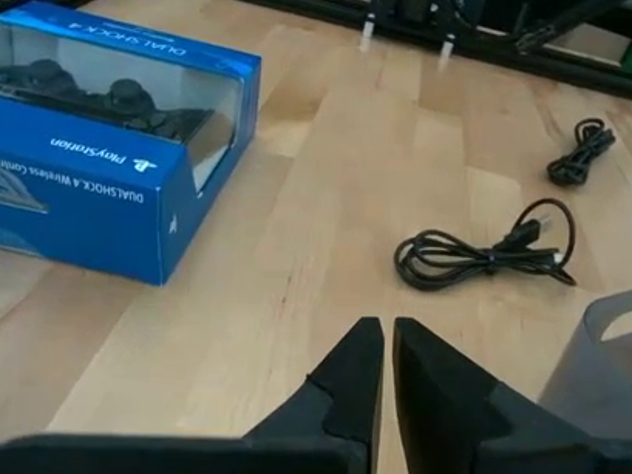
The blue box at column 44, row 135 and the spot at pixel column 192, row 167 are 3 inches apart.
The depth of the spot at pixel column 504, row 6 is 40 inches.
The estimated depth of the blue box at column 44, row 135 from the camera is 10 inches.
The z-distance from the camera to the spot at pixel column 417, row 195 is 16 inches.
